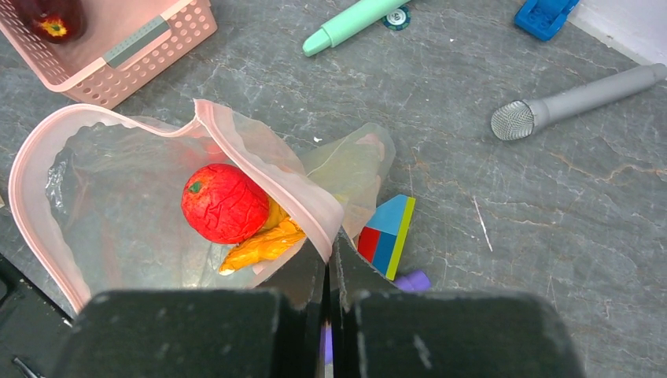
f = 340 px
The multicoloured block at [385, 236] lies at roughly 380 millimeters from the camera.
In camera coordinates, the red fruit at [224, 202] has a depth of 258 millimeters.
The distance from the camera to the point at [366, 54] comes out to 460 millimeters.
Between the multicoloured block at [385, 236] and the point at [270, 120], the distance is 210 millimeters.
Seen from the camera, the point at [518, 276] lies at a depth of 403 millimeters.
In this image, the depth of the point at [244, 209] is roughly 265 millimeters.
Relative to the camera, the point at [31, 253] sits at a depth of 412 millimeters.
